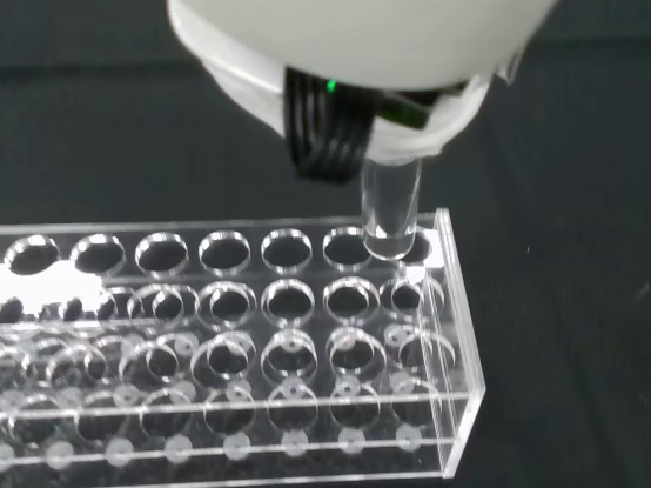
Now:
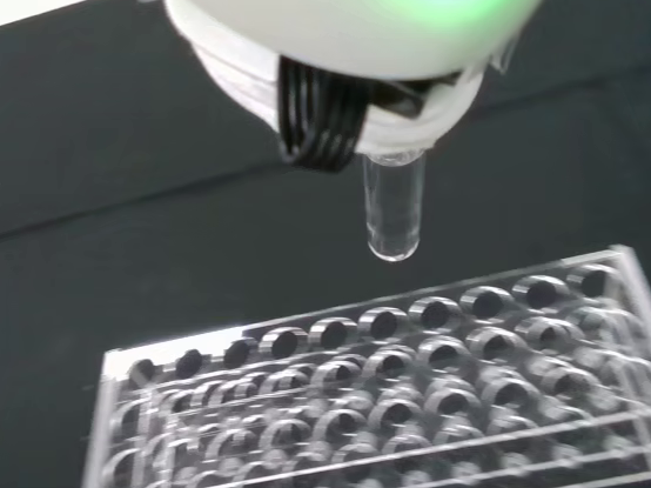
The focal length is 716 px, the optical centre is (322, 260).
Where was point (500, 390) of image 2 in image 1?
[297, 357]
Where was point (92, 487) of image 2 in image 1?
out of view
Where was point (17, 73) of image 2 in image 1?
out of view
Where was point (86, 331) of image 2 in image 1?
out of view
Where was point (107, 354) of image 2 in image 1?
out of view
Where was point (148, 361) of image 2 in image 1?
out of view
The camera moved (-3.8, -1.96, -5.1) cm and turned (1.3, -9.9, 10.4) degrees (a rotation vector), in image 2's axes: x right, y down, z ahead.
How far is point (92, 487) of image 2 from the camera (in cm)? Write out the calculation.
In image 1: out of view, so can't triangulate
Depth by eye ≈ 36.5 cm
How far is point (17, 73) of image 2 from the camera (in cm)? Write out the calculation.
In image 1: out of view, so can't triangulate
Depth by eye ≈ 68.4 cm
